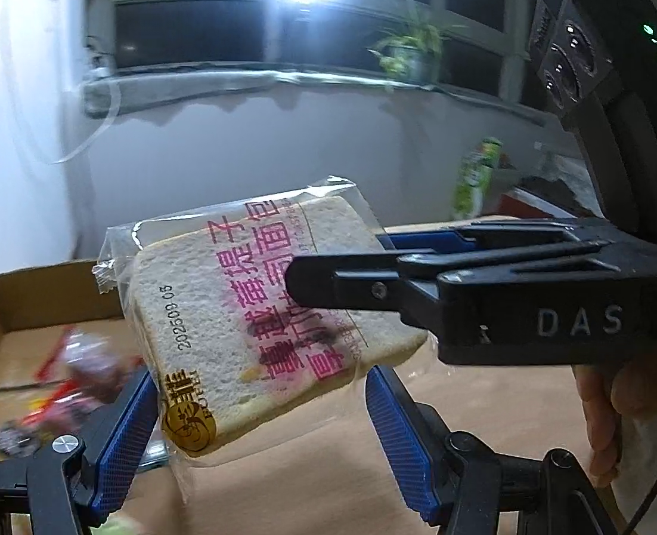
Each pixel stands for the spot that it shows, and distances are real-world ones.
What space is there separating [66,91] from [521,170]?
1.474m

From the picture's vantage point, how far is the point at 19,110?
337 mm

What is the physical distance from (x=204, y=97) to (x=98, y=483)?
2.582ft

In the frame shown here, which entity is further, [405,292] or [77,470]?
[405,292]

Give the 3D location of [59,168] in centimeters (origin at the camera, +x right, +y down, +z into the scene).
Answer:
(-51.2, -20.1, 55.7)

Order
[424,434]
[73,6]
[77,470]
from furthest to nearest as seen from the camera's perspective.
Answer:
[73,6] > [424,434] > [77,470]

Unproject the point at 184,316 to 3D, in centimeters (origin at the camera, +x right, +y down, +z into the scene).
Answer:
(-4.6, 1.6, 11.1)

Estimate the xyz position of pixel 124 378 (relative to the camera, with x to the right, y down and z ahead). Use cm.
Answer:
(-14.2, 8.0, 22.3)

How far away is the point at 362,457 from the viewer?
0.227 m

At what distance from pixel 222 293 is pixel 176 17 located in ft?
5.078

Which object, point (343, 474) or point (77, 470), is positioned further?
point (343, 474)

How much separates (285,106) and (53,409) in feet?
2.531

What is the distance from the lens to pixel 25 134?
369 mm

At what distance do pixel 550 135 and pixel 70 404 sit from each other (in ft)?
5.374

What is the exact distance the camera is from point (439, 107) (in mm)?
977

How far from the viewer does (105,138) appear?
0.634m

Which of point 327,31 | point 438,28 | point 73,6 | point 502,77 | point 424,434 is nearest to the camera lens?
point 424,434

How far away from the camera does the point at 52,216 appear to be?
49.7 cm

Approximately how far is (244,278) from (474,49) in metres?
2.323

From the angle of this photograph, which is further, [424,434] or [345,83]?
[345,83]

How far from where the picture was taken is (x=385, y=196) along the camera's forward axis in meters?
1.045

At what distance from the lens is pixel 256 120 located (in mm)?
774

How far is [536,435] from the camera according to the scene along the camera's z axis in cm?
25.1
